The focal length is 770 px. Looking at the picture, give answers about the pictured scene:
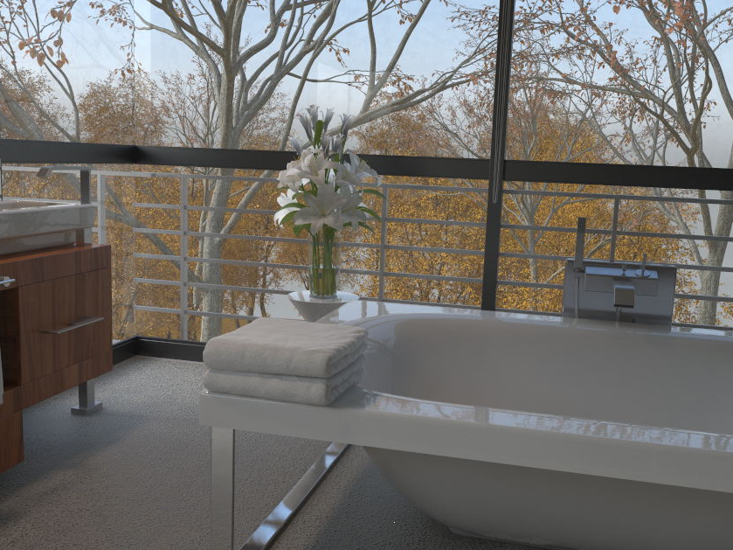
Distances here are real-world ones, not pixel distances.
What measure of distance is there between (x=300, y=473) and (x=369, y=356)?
467 millimetres

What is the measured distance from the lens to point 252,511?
2341 millimetres

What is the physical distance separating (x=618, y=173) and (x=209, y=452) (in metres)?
2.05

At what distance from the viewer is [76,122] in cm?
1463

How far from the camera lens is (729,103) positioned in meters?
15.3

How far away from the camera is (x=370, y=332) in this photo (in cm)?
265

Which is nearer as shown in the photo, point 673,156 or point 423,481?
point 423,481

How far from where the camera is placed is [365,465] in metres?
2.71

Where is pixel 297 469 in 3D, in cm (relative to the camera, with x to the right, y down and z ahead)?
(-24, 67, 266)

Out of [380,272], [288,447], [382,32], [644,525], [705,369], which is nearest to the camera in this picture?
[644,525]

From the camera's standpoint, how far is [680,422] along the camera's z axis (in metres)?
2.58

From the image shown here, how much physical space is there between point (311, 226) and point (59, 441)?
1219 mm

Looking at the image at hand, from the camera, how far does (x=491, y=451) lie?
1.68m

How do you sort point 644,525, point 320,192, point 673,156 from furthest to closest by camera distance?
point 673,156 → point 320,192 → point 644,525

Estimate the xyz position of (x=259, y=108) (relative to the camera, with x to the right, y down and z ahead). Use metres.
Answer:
(-2.37, -3.66, 17.16)

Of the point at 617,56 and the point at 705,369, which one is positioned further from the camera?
the point at 617,56

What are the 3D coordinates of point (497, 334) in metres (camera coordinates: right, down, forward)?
(0.47, 0.21, 2.79)

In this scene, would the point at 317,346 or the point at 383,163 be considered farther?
the point at 383,163

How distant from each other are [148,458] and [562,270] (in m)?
33.2

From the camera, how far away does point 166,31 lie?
1750 centimetres

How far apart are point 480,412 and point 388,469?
48cm

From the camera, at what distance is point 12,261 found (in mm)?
2412

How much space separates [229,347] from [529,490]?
828 millimetres
